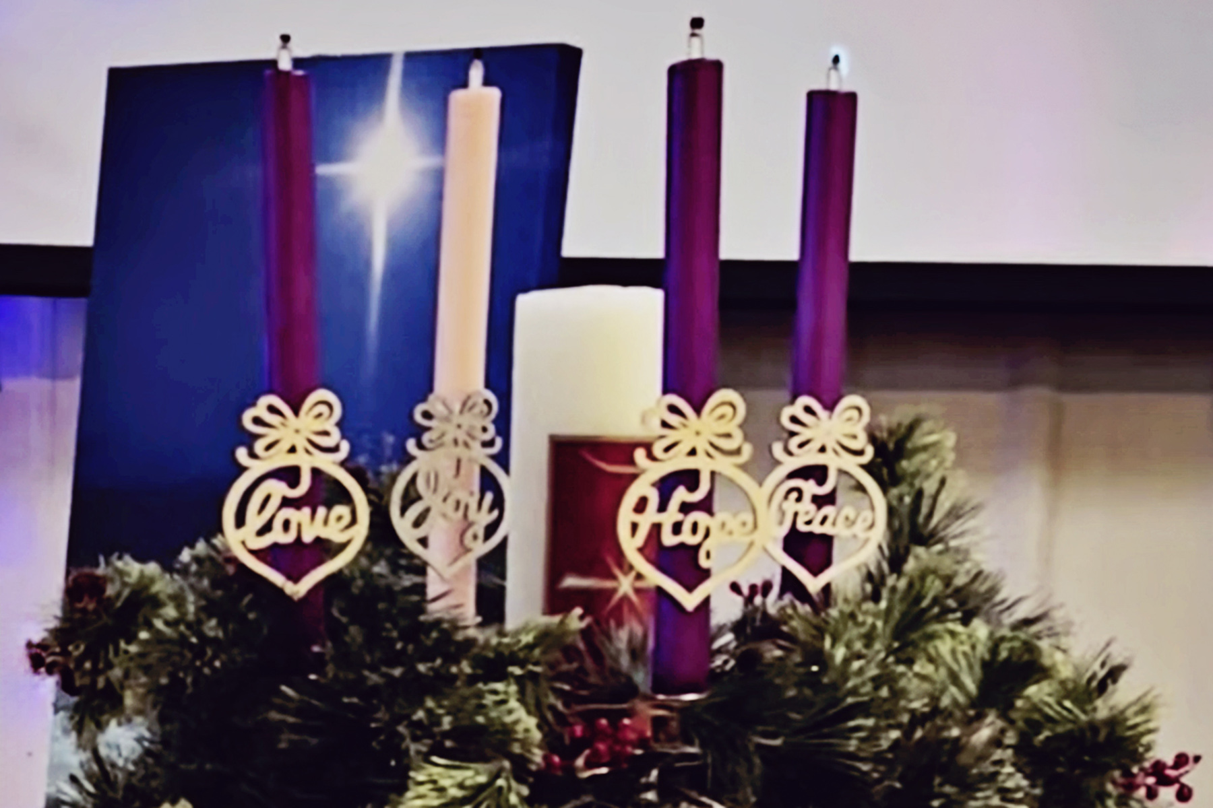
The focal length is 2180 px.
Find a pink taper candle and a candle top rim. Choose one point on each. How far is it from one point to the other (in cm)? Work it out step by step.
Pink taper candle: pixel (465, 297), depth ≈ 106.1 cm
Candle top rim: pixel (594, 289), depth ≈ 107.8 cm
Difference across the image ≈ 6.3 cm
Depth difference = 107.8 - 106.1 = 1.7 cm
Total distance = sqrt(difference across the image^2 + depth difference^2) = sqrt(6.3^2 + 1.7^2) = 6.5 cm
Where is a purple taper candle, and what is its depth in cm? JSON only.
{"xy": [687, 327], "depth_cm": 100.0}
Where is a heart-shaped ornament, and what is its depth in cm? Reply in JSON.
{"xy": [275, 495], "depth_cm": 100.4}
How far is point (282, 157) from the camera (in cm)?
100.6
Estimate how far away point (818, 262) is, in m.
1.041
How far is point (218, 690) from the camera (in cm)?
101.8
